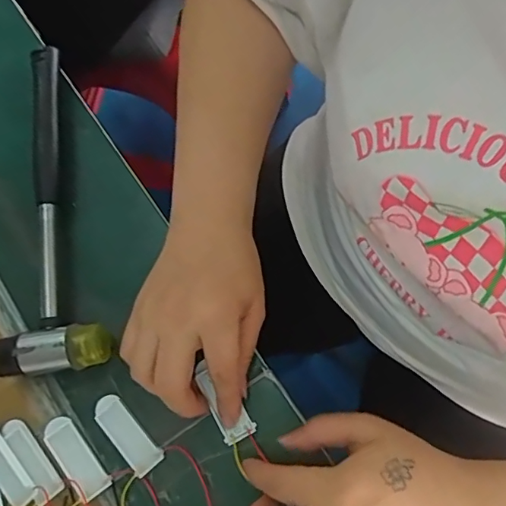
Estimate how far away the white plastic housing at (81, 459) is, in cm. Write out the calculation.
Edge pixels: (50, 421), (100, 494)
Real size ~ 5.8 cm
Size in the image = sqrt((100 - 50)**2 + (494 - 421)**2) = 88 px
Focal length ~ 510 px
Distance = focal length * real size / size in the image = 510 * 5.8 / 88 = 33.6 cm
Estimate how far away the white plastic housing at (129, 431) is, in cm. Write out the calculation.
Edge pixels: (97, 401), (153, 468)
Real size ~ 5.8 cm
Size in the image = sqrt((153 - 97)**2 + (468 - 401)**2) = 87 px
Distance = focal length * real size / size in the image = 510 * 5.8 / 87 = 34.0 cm
